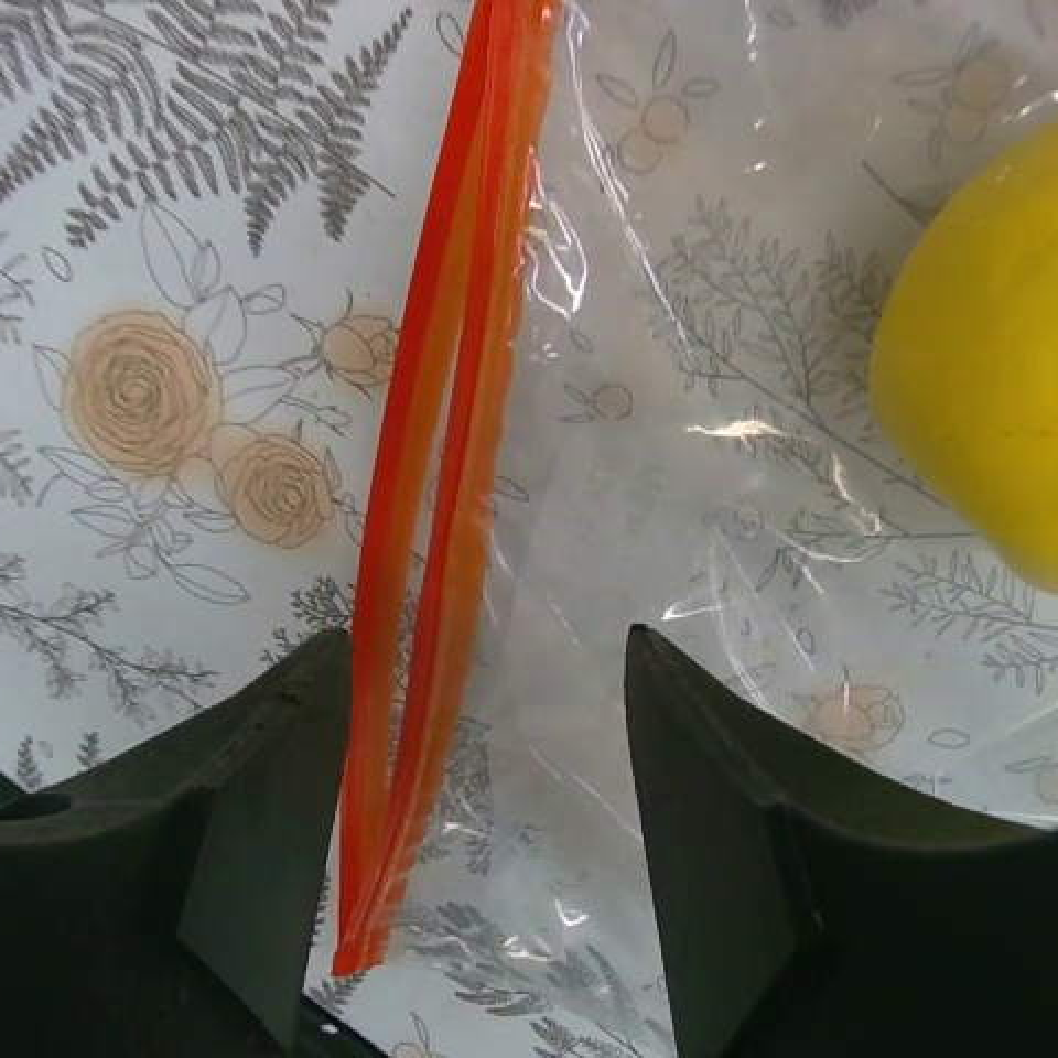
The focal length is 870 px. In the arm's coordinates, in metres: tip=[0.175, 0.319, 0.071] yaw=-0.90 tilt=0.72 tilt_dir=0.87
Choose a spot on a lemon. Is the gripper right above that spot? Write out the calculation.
Lemon: at (1034, 353)
Going straight down, the gripper lands at: (529, 582)
Offset right in the image: about 0.078 m
Offset up in the image: about 0.049 m
Image right, in the arm's axes = (cos(yaw), sin(yaw)) = (cos(-0.90), sin(-0.90)) = (0.622, -0.783)
Image up, in the arm's axes = (-sin(yaw), cos(yaw)) = (0.783, 0.622)
Move = offset right * image right + offset up * image up = 0.078 * (0.622, -0.783) + 0.049 * (0.783, 0.622) = (0.087, -0.031) m
New position = tip + move = (0.175, 0.319) + (0.087, -0.031) = (0.262, 0.288) m
Distance to move = sqrt(0.087^2 + (-0.031)^2) = 0.092 m
Lined up (within 0.02 m)? 0.092 >= 0.02, so no
